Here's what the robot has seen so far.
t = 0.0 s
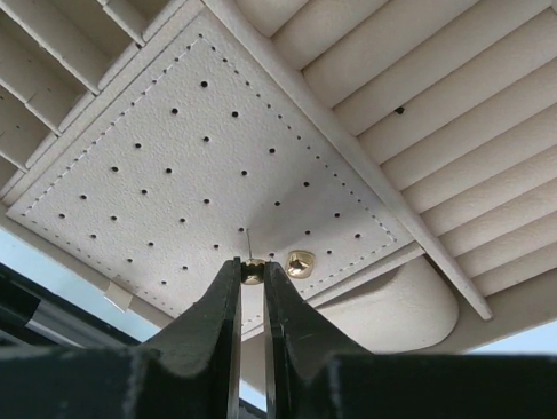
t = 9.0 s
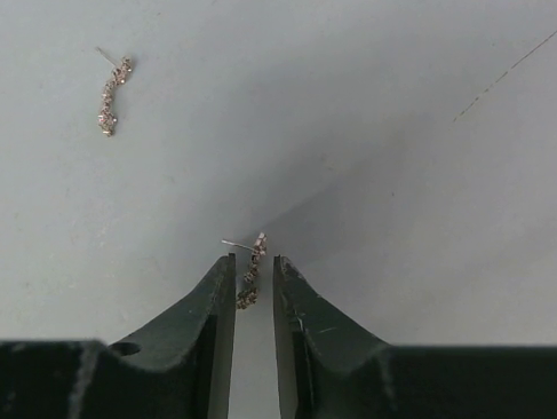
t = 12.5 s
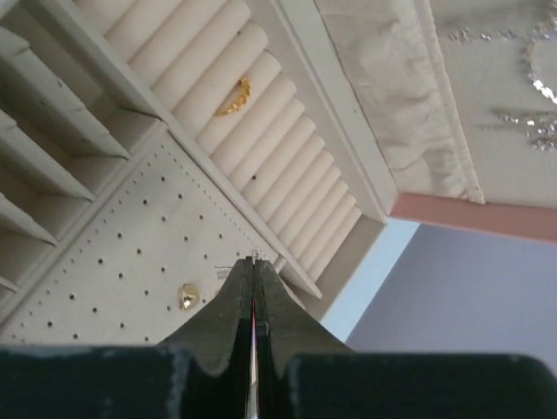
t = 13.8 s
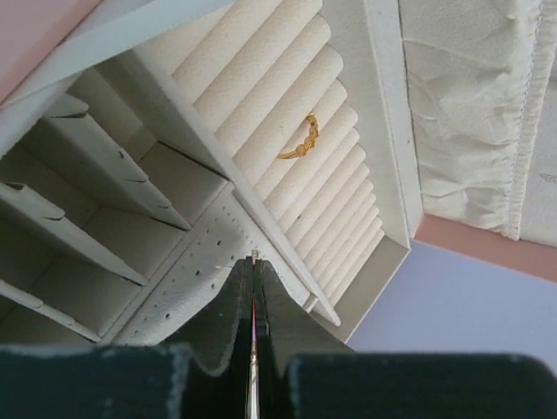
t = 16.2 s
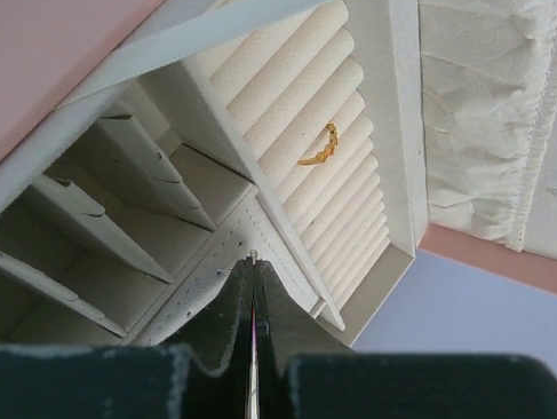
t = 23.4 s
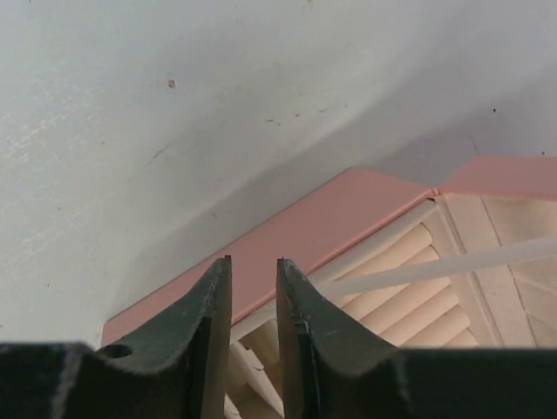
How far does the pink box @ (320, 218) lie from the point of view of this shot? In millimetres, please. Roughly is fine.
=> ~227 millimetres.
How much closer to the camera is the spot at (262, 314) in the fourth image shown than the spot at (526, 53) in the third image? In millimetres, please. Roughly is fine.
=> 81 millimetres.
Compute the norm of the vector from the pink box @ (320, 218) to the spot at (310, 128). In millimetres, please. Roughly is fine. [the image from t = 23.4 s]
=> ~59 millimetres.
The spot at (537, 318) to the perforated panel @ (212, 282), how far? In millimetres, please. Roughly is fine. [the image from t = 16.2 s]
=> ~471 millimetres.
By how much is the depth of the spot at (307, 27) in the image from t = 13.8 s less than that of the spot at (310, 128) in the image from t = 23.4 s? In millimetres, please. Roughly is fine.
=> 111 millimetres.
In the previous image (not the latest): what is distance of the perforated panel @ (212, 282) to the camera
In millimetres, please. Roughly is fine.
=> ~147 millimetres.
